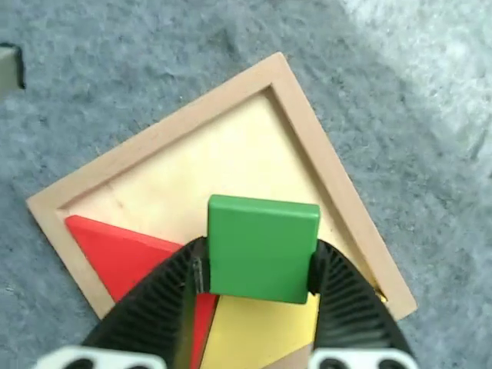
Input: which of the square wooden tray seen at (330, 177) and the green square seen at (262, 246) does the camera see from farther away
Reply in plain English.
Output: Comparing the square wooden tray seen at (330, 177) with the green square seen at (262, 246), the object at greater depth is the square wooden tray.
